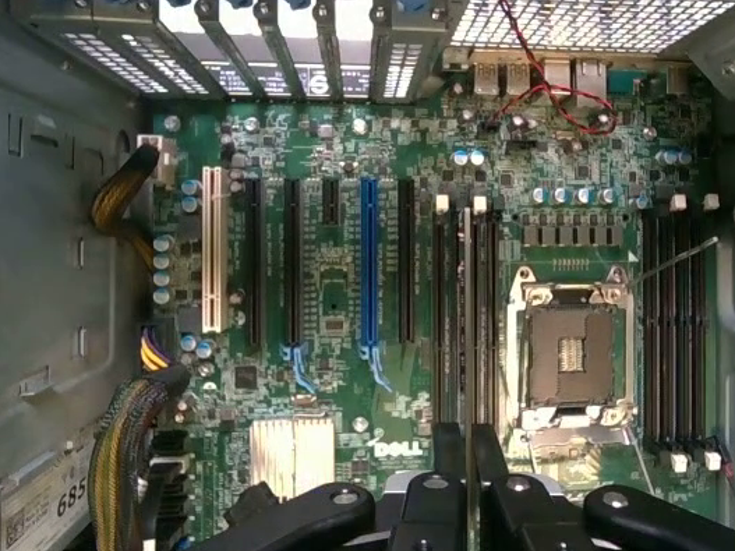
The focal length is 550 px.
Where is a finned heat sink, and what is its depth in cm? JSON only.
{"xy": [292, 454], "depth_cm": 29.3}
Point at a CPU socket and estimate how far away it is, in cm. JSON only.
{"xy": [572, 350], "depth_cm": 31.7}
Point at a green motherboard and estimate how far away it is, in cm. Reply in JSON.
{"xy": [338, 156], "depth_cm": 30.5}
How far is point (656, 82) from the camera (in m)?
0.31
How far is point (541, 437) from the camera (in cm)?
30.8
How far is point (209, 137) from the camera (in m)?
0.30
